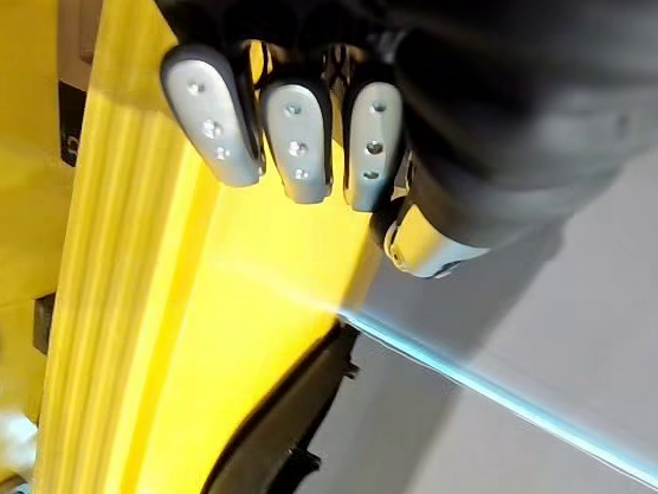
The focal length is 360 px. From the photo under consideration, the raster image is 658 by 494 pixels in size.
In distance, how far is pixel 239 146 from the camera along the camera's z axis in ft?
0.329

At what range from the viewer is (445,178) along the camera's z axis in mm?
71

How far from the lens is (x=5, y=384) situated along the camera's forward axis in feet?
2.067

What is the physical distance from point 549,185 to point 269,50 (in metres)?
0.071

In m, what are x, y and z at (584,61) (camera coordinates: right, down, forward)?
(0.032, -0.024, 0.044)

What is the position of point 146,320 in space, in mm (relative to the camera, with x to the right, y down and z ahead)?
(-105, 42, 216)

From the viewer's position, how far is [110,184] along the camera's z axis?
0.207 meters

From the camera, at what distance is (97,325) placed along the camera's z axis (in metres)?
0.233

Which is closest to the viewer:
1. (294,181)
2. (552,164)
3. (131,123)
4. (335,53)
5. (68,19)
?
(552,164)

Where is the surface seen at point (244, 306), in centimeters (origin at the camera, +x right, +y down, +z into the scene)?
(-6.1, 4.3, 26.6)

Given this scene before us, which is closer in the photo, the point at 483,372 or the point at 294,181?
the point at 294,181

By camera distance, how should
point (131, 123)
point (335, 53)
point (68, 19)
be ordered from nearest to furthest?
1. point (335, 53)
2. point (131, 123)
3. point (68, 19)

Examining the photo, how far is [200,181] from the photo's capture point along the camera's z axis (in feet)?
0.641

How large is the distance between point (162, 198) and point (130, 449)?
17.7 cm

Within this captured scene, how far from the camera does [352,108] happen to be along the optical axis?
0.278ft

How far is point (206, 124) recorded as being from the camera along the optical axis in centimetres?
9.3

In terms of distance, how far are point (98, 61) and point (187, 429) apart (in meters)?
0.247

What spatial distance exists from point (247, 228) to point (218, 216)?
32mm

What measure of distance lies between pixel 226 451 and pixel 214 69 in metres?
0.360

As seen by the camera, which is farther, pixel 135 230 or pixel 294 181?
pixel 135 230

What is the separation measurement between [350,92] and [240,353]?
252mm

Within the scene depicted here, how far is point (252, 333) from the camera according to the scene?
29.2 cm

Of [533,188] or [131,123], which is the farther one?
[131,123]
